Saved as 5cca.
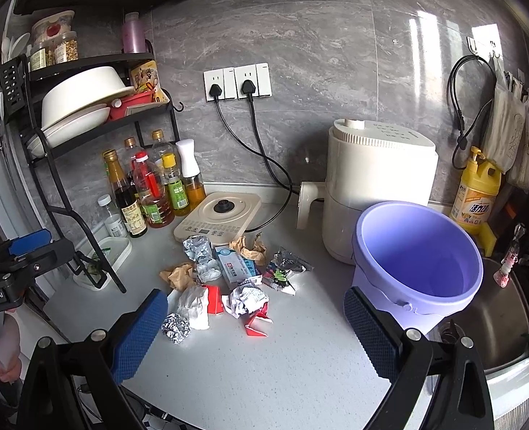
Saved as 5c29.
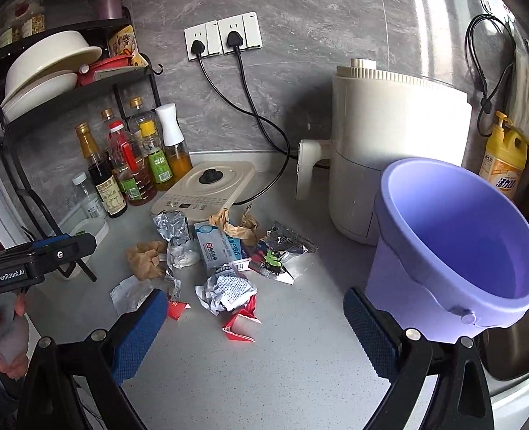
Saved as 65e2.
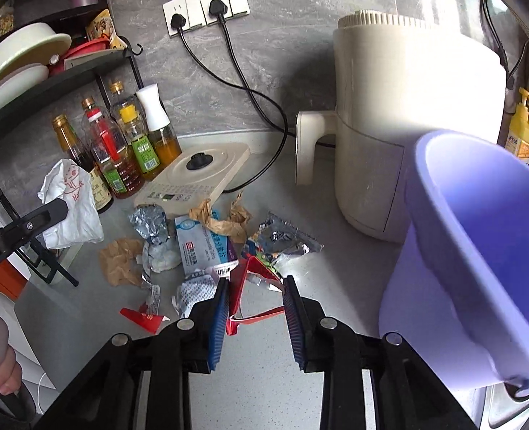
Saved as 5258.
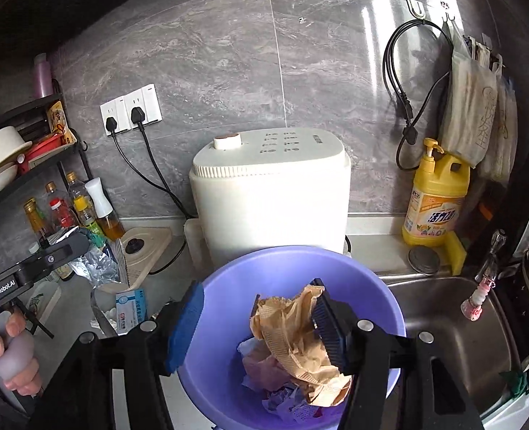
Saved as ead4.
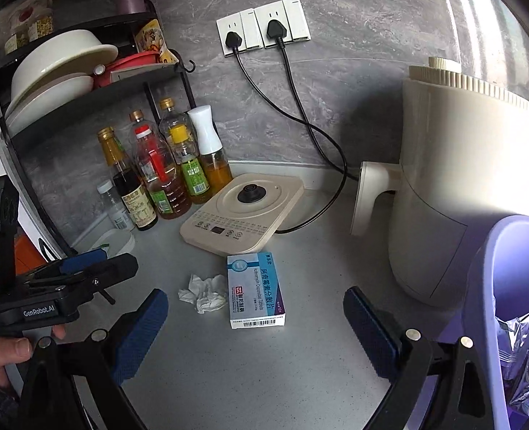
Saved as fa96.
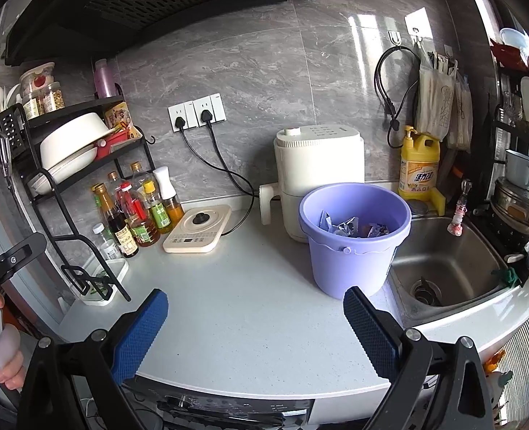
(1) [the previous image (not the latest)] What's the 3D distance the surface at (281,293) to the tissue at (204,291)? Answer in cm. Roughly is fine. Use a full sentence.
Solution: The distance from the surface at (281,293) to the tissue at (204,291) is 11 cm.
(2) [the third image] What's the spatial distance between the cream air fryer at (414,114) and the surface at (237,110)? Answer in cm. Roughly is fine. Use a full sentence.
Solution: distance from the cream air fryer at (414,114) to the surface at (237,110) is roughly 37 cm
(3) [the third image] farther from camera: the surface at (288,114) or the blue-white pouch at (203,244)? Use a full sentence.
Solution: Ranking the surface at (288,114) and the blue-white pouch at (203,244) by depth, the farther comes out as the surface at (288,114).
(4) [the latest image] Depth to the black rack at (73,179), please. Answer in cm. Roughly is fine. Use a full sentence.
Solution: The distance from the camera to the black rack at (73,179) is 35 cm.
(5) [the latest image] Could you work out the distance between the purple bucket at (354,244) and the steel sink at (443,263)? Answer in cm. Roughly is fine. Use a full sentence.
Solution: The purple bucket at (354,244) and the steel sink at (443,263) sit about 56 cm from each other.
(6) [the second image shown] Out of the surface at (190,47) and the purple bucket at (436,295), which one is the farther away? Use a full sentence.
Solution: Between the surface at (190,47) and the purple bucket at (436,295), the one lying at greater depth is the surface at (190,47).
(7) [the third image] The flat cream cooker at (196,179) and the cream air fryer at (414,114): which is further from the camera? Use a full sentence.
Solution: Between the flat cream cooker at (196,179) and the cream air fryer at (414,114), the more distant from the lens is the flat cream cooker.
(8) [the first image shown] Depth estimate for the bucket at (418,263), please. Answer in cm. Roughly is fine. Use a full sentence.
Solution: The range from the camera to the bucket at (418,263) is 31 cm.
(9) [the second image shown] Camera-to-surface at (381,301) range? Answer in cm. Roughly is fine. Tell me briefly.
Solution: The surface at (381,301) is at a depth of 18 cm.
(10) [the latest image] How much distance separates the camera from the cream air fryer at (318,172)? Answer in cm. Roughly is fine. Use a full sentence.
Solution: The distance between the lens and the cream air fryer at (318,172) is 44 cm.
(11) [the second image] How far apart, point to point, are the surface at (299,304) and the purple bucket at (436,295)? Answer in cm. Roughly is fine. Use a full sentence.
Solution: Going straight from the surface at (299,304) to the purple bucket at (436,295) covers 19 cm.
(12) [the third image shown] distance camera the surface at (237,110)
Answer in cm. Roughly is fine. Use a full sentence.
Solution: The camera sees the surface at (237,110) at a depth of 43 cm.
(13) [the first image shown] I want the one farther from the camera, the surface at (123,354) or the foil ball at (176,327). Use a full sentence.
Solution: Of the surface at (123,354) and the foil ball at (176,327), the one sitting further away is the foil ball at (176,327).
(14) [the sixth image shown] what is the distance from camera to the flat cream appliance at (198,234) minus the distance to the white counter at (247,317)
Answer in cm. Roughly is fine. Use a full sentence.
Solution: The depth offset of the flat cream appliance at (198,234) relative to the white counter at (247,317) is 23 cm.
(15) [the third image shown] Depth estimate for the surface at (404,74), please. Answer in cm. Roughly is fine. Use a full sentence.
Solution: Seen from the camera, the surface at (404,74) lies at a depth of 13 cm.
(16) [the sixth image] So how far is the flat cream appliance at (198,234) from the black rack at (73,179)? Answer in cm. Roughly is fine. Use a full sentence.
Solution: A straight line from the flat cream appliance at (198,234) to the black rack at (73,179) would be 38 cm long.
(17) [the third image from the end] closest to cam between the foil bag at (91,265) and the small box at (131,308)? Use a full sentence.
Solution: Between the foil bag at (91,265) and the small box at (131,308), the one that comes first in depth is the foil bag.
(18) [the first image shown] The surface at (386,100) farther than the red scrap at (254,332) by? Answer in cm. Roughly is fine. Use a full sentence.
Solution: The extra depth of the surface at (386,100) over the red scrap at (254,332) is 12 cm.
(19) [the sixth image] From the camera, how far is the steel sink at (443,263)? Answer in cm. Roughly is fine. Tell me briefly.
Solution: The depth of the steel sink at (443,263) is 55 cm.
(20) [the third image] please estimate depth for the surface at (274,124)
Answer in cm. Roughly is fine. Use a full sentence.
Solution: The picture puts the surface at (274,124) at a depth of 43 cm.
